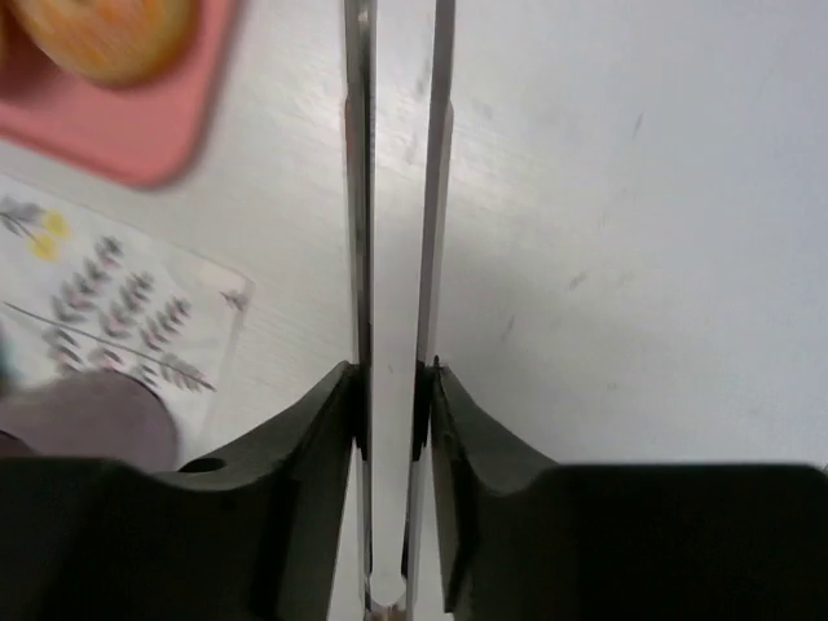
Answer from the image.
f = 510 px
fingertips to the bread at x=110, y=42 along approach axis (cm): 15.1
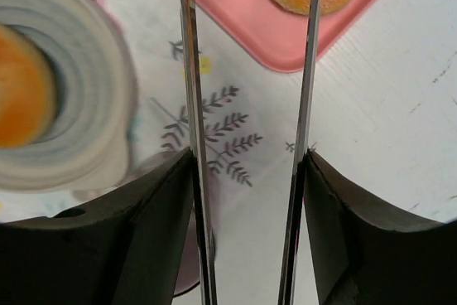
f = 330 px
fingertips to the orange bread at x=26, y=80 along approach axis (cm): 8.6
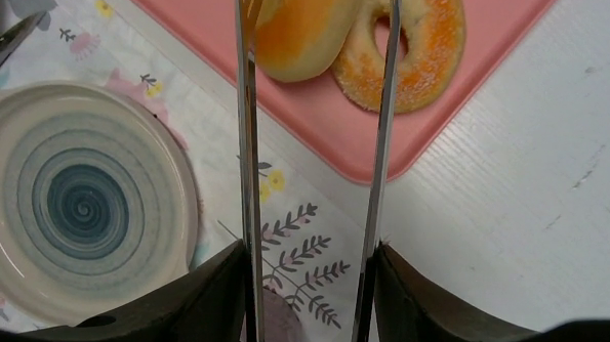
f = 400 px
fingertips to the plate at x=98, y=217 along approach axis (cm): 10.2
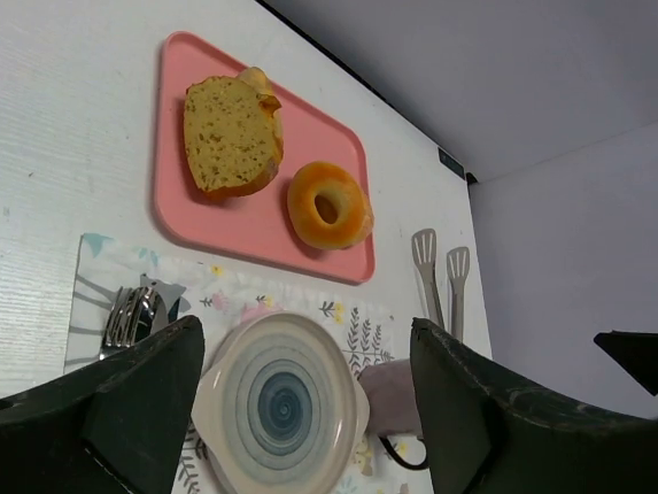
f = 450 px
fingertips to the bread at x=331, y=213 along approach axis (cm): 29.0
